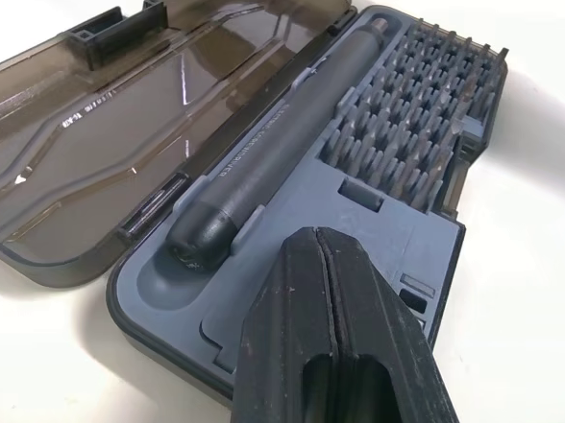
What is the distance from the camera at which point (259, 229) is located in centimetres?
10.5

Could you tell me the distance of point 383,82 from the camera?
6.14 inches

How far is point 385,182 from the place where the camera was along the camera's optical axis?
125 millimetres

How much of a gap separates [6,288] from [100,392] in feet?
0.126

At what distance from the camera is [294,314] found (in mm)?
61

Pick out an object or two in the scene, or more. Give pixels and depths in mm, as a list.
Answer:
- driver handle (289,142): 121 mm

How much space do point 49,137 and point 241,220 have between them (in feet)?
0.253

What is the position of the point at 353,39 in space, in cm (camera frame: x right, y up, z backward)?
(3.1, 7.5, -16.5)

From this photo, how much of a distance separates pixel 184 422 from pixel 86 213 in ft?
0.215

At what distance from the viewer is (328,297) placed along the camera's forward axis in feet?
0.214

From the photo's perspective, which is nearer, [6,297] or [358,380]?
[358,380]

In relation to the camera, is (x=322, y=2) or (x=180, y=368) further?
(x=322, y=2)

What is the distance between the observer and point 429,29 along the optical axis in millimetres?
189

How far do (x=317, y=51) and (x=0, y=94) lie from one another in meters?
0.124

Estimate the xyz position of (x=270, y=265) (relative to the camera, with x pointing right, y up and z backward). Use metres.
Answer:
(-0.003, -0.014, -0.098)

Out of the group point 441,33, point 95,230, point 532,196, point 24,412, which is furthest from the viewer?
point 441,33

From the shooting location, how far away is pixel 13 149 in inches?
4.73

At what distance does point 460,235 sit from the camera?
0.377 ft
